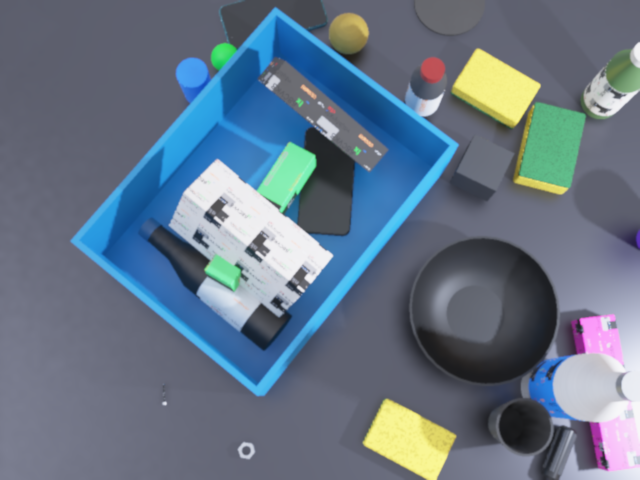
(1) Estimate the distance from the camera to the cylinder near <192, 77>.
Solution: approx. 107.5 cm
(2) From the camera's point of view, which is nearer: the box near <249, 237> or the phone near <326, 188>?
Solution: the box
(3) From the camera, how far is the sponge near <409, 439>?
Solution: approx. 102.9 cm
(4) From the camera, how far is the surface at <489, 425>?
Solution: approx. 104.2 cm
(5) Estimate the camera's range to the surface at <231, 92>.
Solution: approx. 109.2 cm
